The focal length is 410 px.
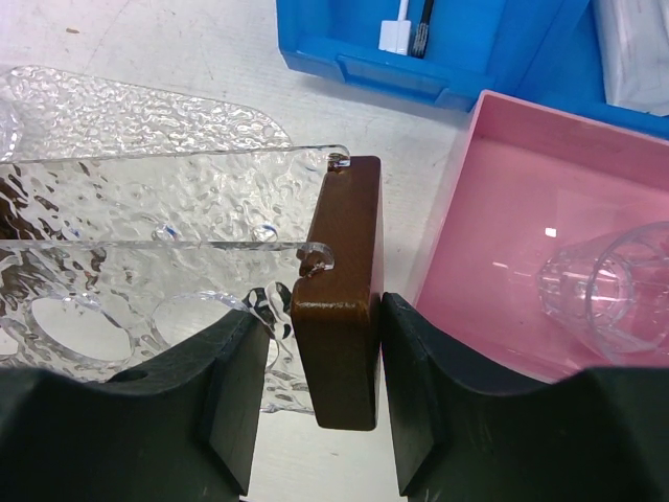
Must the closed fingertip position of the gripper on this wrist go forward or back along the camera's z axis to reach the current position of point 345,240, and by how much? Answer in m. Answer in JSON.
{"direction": "back", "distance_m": 0.040}

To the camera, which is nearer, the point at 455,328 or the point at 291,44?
the point at 291,44

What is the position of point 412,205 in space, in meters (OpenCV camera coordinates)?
(0.060, -0.033, 0.310)

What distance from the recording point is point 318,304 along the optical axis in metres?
0.093

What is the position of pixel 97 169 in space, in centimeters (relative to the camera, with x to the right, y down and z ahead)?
(-9.1, -3.1, 15.9)

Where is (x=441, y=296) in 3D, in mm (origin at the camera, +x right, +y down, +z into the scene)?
(81, 35, 305)

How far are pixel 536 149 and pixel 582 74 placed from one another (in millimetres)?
67

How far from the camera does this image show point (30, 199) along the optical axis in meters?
0.172

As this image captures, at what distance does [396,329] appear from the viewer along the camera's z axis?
11.3cm

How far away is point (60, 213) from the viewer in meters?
0.172

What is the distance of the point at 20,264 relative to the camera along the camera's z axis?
0.387 feet

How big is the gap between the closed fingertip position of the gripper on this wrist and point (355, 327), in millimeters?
55

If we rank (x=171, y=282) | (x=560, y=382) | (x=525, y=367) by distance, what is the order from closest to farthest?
(x=560, y=382) < (x=171, y=282) < (x=525, y=367)

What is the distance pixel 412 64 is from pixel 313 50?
0.064 metres

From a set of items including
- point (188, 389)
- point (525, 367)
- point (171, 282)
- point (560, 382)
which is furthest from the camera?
point (525, 367)

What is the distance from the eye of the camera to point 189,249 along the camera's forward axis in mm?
105

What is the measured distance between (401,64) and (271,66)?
0.381 ft

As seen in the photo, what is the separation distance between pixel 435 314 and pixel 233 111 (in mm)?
222

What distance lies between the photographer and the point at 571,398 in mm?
38

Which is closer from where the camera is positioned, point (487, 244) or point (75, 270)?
point (75, 270)

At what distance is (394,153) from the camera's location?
312 mm

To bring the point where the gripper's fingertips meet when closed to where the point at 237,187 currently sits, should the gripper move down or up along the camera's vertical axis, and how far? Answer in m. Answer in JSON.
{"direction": "up", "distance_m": 0.042}

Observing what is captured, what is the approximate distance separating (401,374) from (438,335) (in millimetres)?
14

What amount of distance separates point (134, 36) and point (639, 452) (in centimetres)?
40.6

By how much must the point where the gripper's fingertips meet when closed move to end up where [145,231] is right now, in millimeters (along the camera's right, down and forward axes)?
(-73, -26, 19)

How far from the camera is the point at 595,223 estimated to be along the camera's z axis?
0.961ft

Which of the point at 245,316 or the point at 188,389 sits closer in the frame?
the point at 188,389
